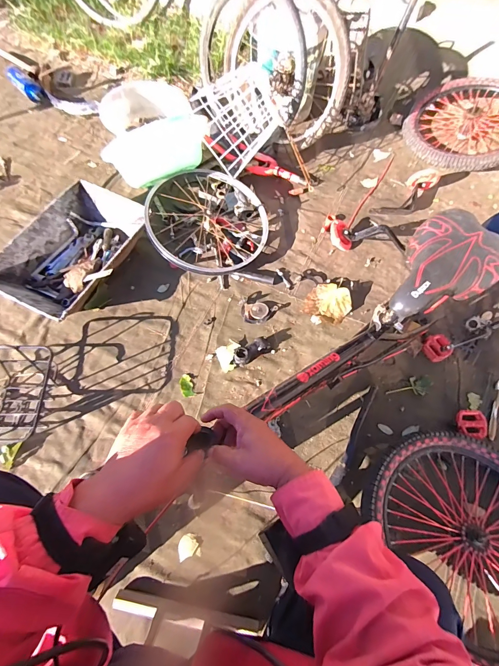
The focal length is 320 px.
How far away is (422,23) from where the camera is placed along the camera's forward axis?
1507 mm

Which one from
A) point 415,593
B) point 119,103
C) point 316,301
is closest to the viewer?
point 415,593

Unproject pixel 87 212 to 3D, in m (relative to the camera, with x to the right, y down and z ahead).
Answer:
(-0.560, -0.410, 1.127)

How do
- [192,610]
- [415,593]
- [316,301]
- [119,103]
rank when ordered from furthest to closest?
[119,103] > [316,301] > [192,610] > [415,593]

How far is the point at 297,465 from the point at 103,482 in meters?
0.211

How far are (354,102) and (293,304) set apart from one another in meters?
0.940

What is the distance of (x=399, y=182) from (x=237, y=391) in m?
1.054

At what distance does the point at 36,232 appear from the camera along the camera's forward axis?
3.365 ft

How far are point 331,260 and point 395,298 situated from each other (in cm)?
72.9

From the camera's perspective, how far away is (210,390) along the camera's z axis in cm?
91.3

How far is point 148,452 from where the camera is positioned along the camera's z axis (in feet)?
1.102

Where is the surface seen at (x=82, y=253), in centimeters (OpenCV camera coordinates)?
(-56.6, -26.4, 109.6)

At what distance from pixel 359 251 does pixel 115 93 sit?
41.88 inches

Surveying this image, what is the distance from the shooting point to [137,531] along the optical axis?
33.4 centimetres

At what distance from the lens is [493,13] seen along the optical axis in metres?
1.575

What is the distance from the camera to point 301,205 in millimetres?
1232

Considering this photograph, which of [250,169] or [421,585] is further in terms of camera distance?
[250,169]

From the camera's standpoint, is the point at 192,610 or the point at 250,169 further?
the point at 250,169

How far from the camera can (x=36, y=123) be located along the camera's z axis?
130.4cm

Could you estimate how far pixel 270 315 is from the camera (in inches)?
40.18

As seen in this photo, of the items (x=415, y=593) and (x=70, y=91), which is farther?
(x=70, y=91)

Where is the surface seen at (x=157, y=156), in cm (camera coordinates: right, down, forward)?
(-30.6, -58.4, 109.5)

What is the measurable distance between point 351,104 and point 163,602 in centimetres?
176.2
